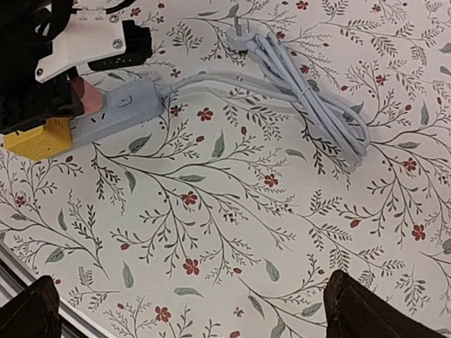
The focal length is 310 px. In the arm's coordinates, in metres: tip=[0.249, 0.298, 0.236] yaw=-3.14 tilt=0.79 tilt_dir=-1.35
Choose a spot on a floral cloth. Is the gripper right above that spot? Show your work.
Floral cloth: pixel (196, 230)
Where the gripper would land: (239, 256)
Offset right in the picture: about -0.044 m
Offset up in the picture: about 0.030 m
Picture right, in the arm's axes = (cos(yaw), sin(yaw)) = (cos(-3.14), sin(-3.14)) = (-1.000, -0.002)
Picture up, in the arm's axes = (-sin(yaw), cos(yaw)) = (0.002, -1.000)
Move = offset right * picture right + offset up * picture up = -0.044 * (-1.000, -0.002) + 0.030 * (0.002, -1.000) = (0.044, -0.030) m
Goal = tip + move = (0.249, 0.298) + (0.044, -0.030) = (0.293, 0.268) m
Distance to move = sqrt(0.044^2 + (-0.030)^2) = 0.053 m
Lined up (within 0.02 m)? 0.053 >= 0.02, so no
